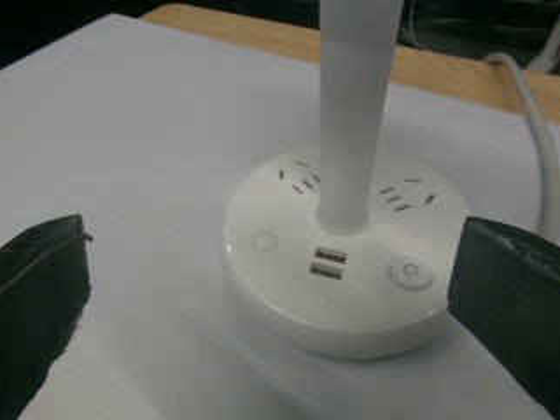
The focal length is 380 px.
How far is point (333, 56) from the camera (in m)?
0.12
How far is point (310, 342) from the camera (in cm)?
15.3
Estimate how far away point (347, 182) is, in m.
0.15
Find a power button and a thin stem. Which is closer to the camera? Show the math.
Power button: at (412, 273), depth ≈ 15.3 cm
Thin stem: at (352, 105), depth ≈ 12.7 cm
Comparison: 12.7 < 15.3
Answer: thin stem
